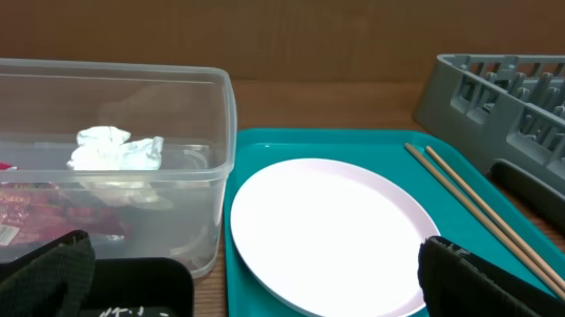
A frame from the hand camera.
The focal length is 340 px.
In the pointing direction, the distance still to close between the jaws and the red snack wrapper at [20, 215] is 4.1 inches.
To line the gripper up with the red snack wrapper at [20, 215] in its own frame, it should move 6.2 inches left and 3.1 inches down.
